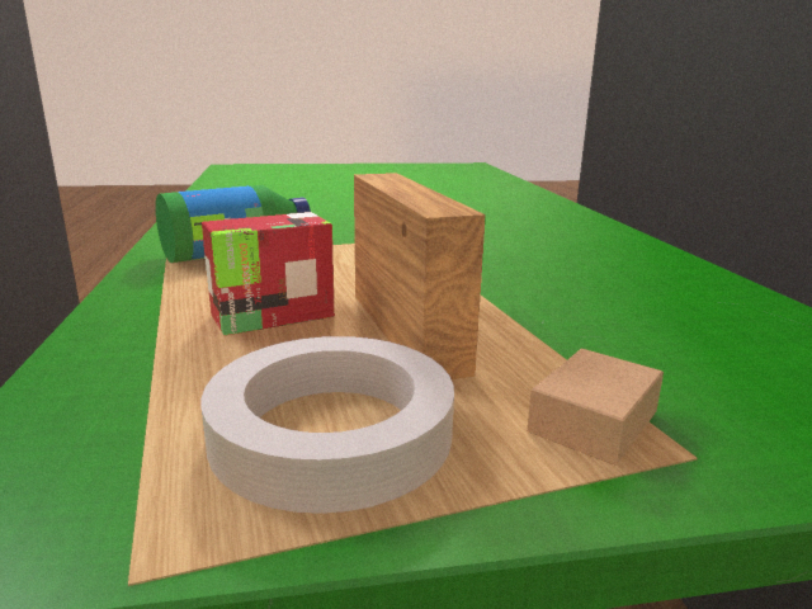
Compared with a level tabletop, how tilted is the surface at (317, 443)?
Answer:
0 deg
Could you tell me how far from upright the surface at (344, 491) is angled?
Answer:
0 deg
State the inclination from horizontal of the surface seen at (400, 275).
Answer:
90 deg
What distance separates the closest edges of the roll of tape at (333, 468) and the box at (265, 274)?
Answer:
3 inches
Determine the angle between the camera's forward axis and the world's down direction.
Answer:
69 deg
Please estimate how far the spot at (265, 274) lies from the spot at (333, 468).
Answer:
7 inches
